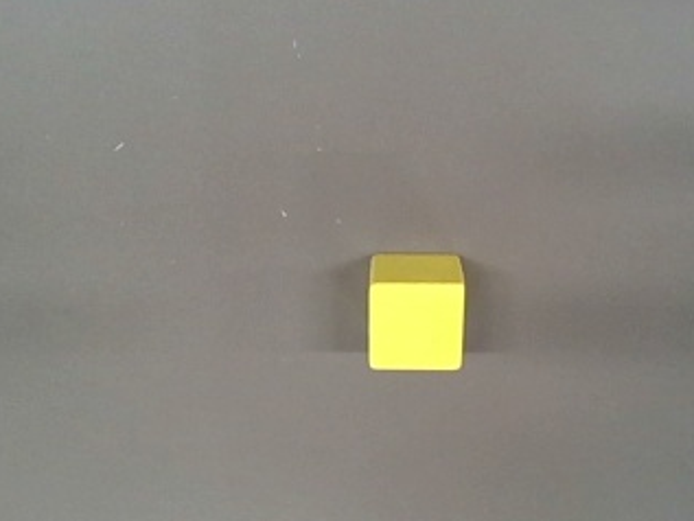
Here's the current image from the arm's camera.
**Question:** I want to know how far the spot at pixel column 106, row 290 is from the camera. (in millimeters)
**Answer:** About 495 mm.

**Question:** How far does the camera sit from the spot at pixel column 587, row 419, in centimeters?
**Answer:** About 50.6 cm.

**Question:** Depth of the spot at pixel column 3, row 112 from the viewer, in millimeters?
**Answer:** About 464 mm.

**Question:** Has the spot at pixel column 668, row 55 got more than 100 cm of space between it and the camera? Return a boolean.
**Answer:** False

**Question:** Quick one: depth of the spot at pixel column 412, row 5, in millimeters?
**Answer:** About 436 mm.

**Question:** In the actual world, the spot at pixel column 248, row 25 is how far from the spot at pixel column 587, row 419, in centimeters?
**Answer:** About 30.0 cm.

